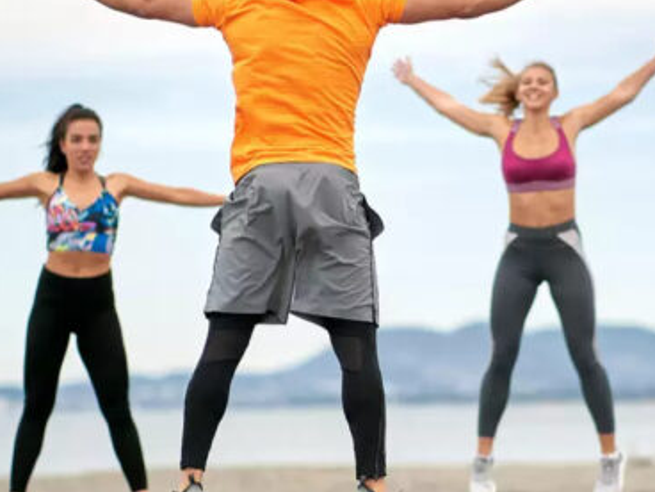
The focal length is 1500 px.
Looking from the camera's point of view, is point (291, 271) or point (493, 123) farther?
point (493, 123)

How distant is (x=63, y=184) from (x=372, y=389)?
376cm

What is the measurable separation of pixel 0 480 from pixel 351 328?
1396 centimetres

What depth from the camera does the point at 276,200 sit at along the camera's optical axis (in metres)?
5.63

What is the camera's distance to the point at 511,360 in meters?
9.74

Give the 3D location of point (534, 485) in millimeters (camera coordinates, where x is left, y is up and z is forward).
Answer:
(-2296, -2658, 16532)

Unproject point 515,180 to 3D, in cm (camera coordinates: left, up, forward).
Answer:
(-121, 42, 960)

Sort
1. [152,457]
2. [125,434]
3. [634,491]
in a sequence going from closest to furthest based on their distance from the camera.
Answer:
[125,434] → [634,491] → [152,457]

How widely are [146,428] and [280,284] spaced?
225 feet

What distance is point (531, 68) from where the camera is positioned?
9766mm

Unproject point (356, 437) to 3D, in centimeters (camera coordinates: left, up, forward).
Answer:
(-12, -76, 598)

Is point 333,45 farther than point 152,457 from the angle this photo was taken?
No

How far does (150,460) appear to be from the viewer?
34.5 metres

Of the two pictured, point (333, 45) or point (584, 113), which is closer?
point (333, 45)

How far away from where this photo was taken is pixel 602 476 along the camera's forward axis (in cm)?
955

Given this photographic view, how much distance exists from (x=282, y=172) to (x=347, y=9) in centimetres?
71

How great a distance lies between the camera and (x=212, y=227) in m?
6.00

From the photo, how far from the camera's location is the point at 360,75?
5910 mm

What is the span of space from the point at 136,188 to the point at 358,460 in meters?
3.63

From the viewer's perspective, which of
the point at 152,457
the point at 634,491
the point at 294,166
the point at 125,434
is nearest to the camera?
the point at 294,166

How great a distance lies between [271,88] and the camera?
18.9 ft

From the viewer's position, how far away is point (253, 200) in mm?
5659

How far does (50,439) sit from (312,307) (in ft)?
164
